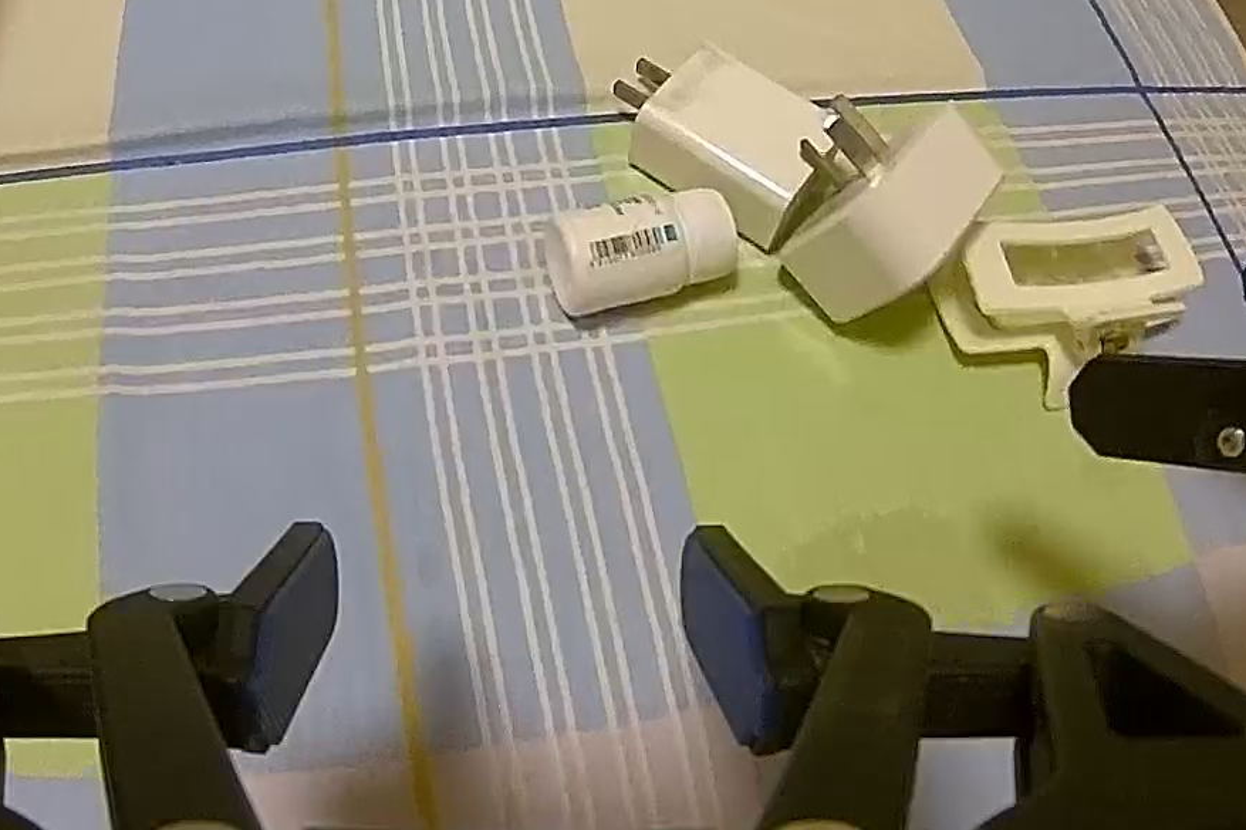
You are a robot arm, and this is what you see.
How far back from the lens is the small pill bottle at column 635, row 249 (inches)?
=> 10.6 in
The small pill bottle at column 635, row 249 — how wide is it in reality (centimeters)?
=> 2.7 cm
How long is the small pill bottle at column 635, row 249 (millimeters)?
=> 51 mm
